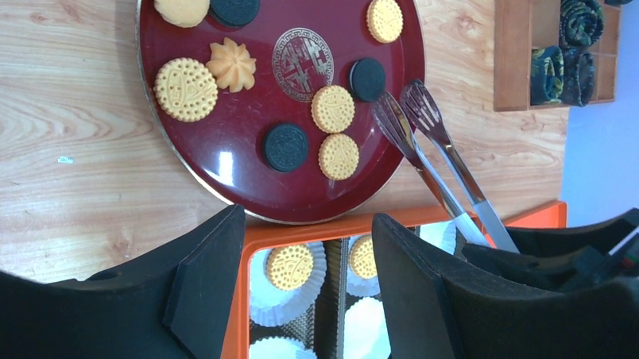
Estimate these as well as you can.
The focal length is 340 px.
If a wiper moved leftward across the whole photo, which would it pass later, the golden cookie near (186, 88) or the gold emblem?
the golden cookie
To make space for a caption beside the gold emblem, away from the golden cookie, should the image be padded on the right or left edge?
right
